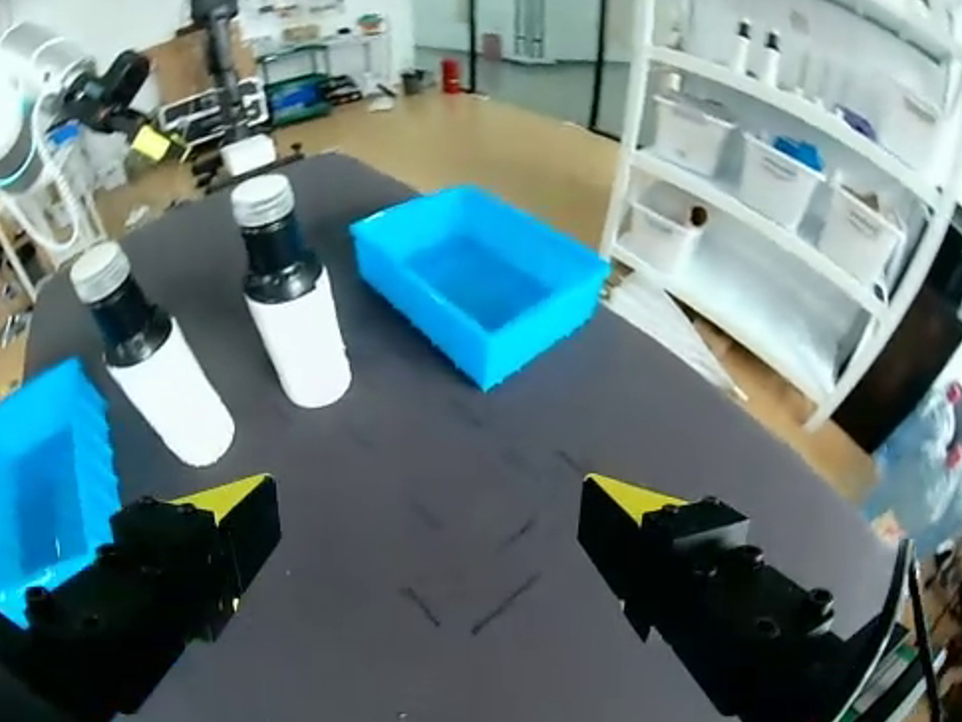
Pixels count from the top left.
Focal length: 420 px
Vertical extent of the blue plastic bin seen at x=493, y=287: 0.074 metres.
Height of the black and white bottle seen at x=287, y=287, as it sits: 0.197 metres.
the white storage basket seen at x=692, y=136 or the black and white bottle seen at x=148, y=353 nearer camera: The black and white bottle.
